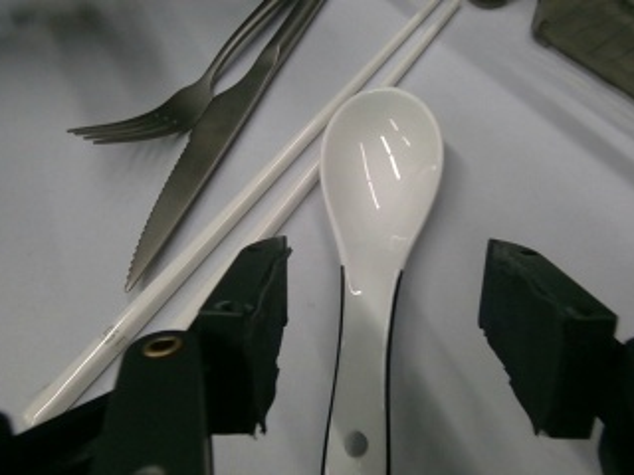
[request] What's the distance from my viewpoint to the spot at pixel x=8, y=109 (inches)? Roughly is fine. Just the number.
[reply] 9
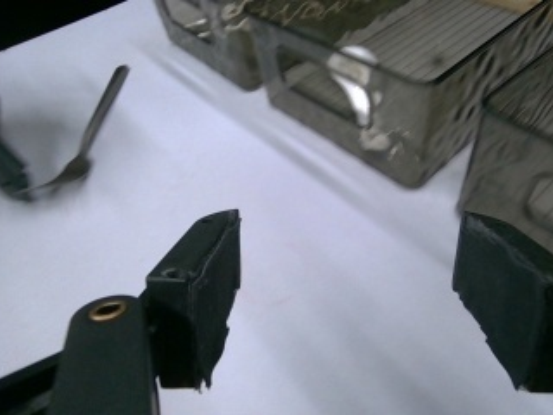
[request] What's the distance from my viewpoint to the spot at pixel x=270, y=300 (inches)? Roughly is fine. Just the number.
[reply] 8
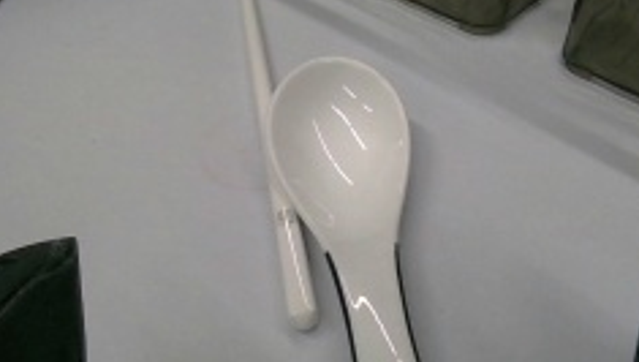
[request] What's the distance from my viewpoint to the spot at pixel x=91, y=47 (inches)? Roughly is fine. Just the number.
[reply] 10
